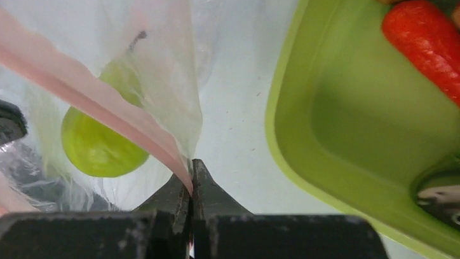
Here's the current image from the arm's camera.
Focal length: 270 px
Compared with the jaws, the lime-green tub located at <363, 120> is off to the right.
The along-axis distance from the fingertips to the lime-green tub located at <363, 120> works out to 0.095 meters.
